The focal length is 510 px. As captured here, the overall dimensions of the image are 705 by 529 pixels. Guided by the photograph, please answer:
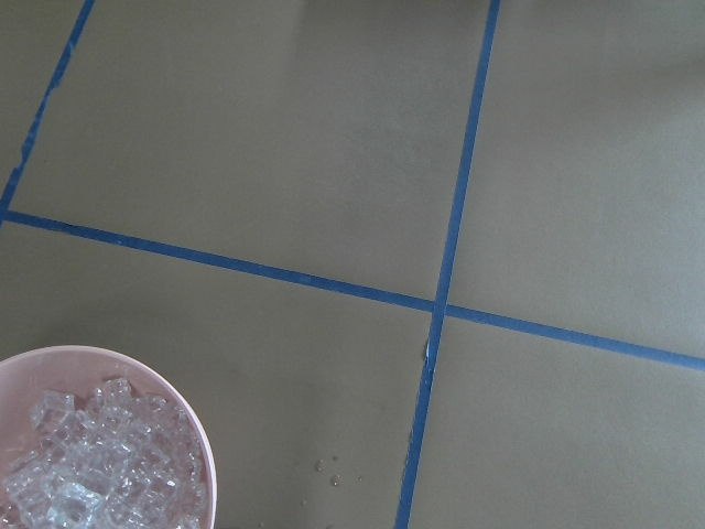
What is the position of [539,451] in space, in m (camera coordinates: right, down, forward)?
(0.153, 0.156, 0.420)

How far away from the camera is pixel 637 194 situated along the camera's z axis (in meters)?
0.479

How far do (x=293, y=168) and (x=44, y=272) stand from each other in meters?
0.238

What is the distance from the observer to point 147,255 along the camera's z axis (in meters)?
0.452

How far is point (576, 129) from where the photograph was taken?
0.494 m

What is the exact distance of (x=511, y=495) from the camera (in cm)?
41.1

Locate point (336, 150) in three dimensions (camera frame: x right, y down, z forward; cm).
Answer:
(-1.6, -10.6, 48.2)

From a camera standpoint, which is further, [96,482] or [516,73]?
[516,73]

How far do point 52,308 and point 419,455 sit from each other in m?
0.336

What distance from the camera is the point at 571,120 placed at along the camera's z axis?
49.6 centimetres

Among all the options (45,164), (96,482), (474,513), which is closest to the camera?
(96,482)

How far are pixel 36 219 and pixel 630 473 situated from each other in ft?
1.827

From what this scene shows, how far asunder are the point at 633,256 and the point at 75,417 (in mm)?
488

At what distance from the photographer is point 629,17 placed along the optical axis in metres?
0.528

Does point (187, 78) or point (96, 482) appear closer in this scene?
point (96, 482)

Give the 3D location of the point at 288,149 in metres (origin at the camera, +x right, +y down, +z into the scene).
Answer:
(-0.062, -0.107, 0.481)

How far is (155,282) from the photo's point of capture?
44.6 cm

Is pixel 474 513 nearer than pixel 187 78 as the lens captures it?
Yes

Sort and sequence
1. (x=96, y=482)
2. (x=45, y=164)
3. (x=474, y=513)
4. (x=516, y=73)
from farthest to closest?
(x=516, y=73)
(x=45, y=164)
(x=474, y=513)
(x=96, y=482)

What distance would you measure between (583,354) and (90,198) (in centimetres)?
45.9

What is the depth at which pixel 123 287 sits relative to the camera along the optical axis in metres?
0.444

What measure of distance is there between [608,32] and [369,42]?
247mm

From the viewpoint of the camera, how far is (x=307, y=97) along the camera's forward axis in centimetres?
49.5
